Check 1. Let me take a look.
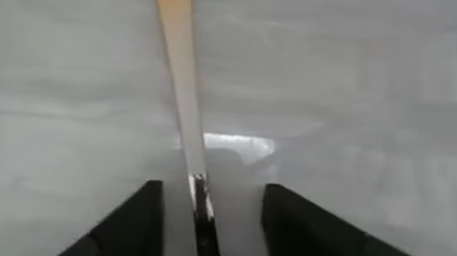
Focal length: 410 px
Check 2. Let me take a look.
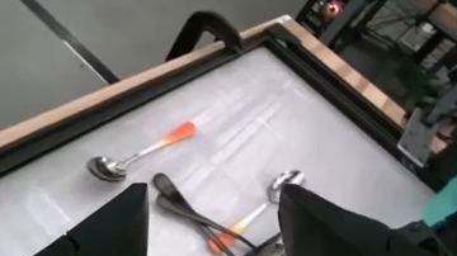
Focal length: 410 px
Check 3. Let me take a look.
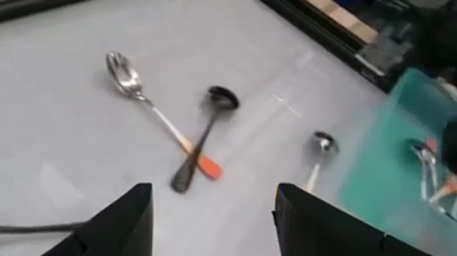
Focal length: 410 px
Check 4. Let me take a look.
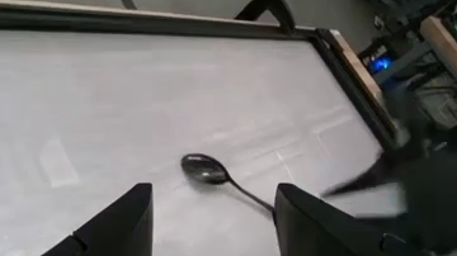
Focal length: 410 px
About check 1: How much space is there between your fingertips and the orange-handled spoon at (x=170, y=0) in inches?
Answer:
2.3in
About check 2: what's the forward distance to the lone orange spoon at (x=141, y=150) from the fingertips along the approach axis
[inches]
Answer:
12.4in
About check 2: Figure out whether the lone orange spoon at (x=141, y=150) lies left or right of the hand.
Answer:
left
